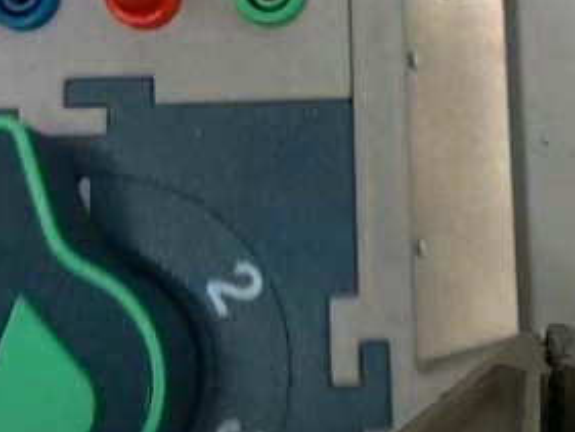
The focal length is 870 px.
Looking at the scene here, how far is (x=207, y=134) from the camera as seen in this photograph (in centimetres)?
17.0

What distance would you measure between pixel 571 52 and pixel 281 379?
0.288ft

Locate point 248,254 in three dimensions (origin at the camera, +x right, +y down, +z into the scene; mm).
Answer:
(-6, 7, 166)

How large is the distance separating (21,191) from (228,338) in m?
0.043

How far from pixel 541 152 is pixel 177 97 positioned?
7.1 cm

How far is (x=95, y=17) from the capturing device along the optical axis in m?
0.177

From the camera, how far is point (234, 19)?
0.174 m

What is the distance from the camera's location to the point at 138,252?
0.547 feet

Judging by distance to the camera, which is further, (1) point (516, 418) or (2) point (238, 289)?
(2) point (238, 289)

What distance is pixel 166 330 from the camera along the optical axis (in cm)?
15.2

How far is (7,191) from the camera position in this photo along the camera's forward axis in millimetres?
158

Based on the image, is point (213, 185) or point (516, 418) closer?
point (516, 418)

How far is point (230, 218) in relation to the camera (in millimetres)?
167

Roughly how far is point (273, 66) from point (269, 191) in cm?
2.4

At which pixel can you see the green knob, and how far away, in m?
(29, 353), 0.153 m

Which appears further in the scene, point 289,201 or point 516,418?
point 289,201

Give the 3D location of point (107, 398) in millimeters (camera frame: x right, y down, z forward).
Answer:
(-27, 29, 150)

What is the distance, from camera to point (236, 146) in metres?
0.169
